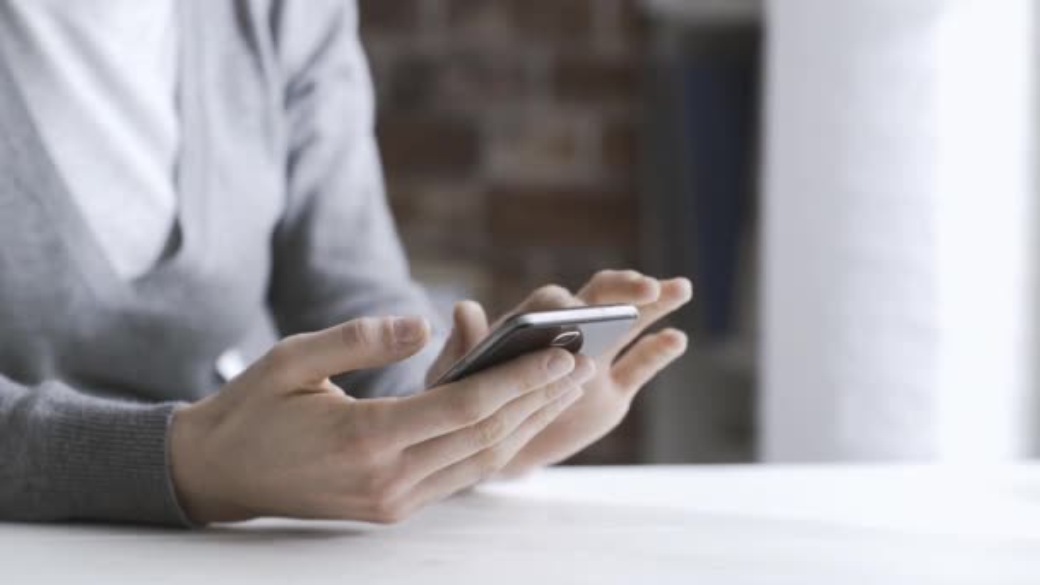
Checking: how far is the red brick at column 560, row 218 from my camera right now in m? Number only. 2.59
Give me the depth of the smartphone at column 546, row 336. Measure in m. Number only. 0.91
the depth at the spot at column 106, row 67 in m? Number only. 1.24
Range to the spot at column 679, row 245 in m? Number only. 2.53
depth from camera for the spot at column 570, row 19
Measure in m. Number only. 2.61
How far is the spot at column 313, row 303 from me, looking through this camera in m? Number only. 1.36
